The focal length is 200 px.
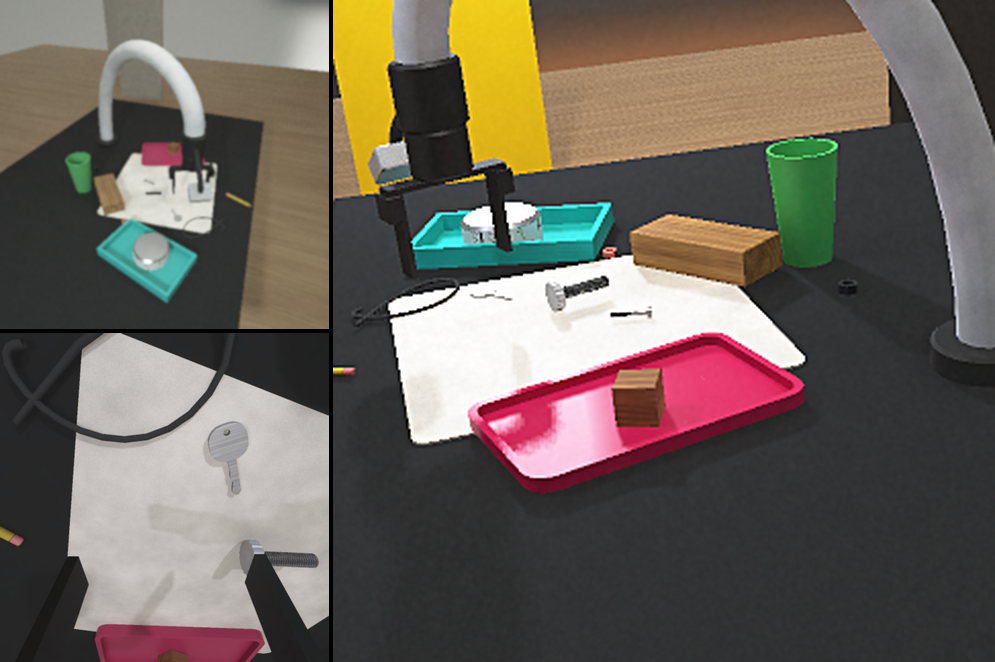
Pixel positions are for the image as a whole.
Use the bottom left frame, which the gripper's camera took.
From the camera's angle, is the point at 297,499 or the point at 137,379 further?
the point at 297,499

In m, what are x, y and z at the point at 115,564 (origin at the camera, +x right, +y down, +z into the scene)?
(-0.047, 0.064, 0.191)

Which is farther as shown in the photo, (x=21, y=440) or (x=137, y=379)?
(x=21, y=440)

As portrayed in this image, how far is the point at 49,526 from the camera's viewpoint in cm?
16.6

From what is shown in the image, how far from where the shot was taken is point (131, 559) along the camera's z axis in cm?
18.7

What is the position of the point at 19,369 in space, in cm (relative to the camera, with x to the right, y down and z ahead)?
(-7.6, -6.7, 10.4)

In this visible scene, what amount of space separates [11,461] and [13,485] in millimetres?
20

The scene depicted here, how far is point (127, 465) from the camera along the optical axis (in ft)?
0.436

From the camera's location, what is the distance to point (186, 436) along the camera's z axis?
122mm

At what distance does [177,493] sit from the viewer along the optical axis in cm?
14.5

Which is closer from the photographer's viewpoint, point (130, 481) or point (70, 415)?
point (70, 415)

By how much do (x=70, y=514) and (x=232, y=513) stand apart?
0.127 metres

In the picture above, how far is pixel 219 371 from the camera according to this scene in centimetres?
10.0

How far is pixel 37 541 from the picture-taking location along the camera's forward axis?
0.176m

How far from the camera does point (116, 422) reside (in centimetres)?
11.7

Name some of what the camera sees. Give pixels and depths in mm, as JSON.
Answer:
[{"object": "key", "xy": [229, 448], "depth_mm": 123}, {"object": "bolt", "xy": [275, 557], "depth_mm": 161}, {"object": "tray", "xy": [186, 647], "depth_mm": 294}]

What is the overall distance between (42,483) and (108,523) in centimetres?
5.6
